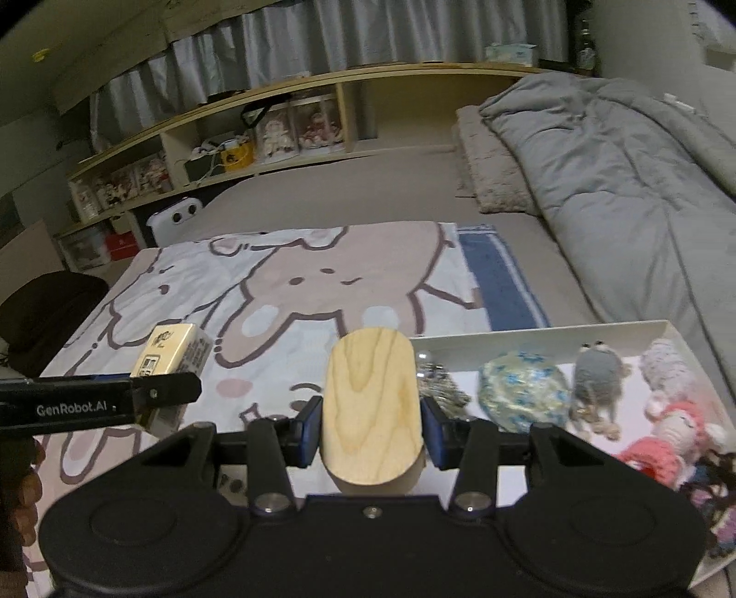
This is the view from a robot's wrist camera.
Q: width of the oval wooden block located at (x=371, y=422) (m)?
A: 0.037 meters.
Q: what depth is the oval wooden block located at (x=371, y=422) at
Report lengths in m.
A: 0.121 meters.
